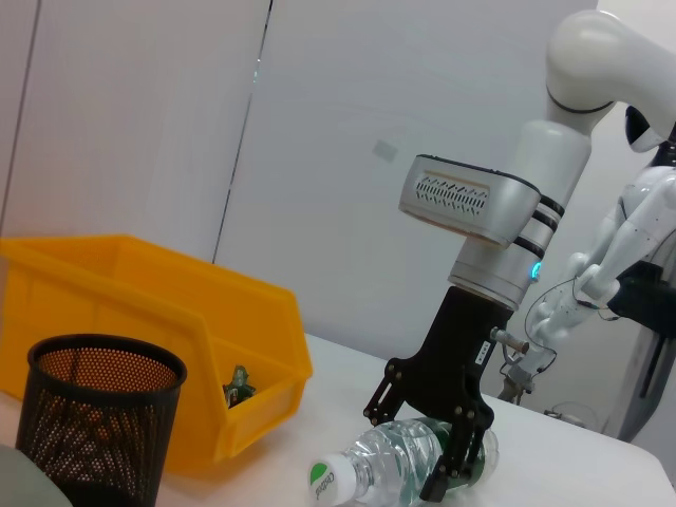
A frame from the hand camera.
The depth of the bottle located at (408, 461) is 44.7 centimetres.
The direct distance between the spot at (174, 242) and the bottle located at (408, 461) works out to 46.2 centimetres.
The vector from the spot at (251, 200) to the spot at (509, 74) has a length of 37.7 centimetres.
The additional distance from the camera to the spot at (577, 237), beyond the spot at (546, 428), is 177.2 centimetres.
The spot at (546, 428) lies at a distance from the spot at (192, 83) of about 56.3 centimetres.
